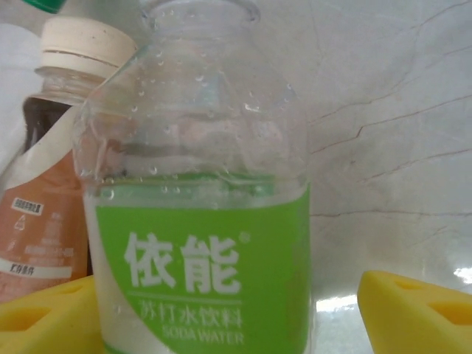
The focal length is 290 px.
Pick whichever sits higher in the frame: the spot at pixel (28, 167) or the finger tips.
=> the spot at pixel (28, 167)
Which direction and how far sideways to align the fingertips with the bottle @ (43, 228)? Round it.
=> left by 0.06 metres
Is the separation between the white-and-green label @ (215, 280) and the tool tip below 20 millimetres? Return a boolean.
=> false
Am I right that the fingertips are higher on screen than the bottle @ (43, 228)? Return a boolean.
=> false
